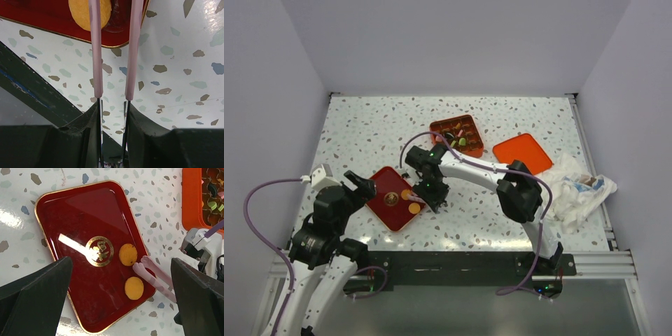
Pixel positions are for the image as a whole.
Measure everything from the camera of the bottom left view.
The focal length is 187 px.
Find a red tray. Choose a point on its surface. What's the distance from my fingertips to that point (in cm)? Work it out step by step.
Where the fingertips would meet: at (121, 261), depth: about 14.8 cm
Red tray: at (70, 219), depth: about 32.4 cm
Ahead = object depth - fingertip depth = 32.4 - 14.8 = 17.6 cm
Right of the fingertips: about -9.7 cm
Down from the fingertips: about -4.4 cm
Distance = sqrt(ahead^2 + right^2 + down^2) = sqrt(17.6^2 + (-9.7)^2 + (-4.4)^2) = 20.6 cm
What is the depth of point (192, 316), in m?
0.098
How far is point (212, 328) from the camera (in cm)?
7.5
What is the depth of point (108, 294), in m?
0.336
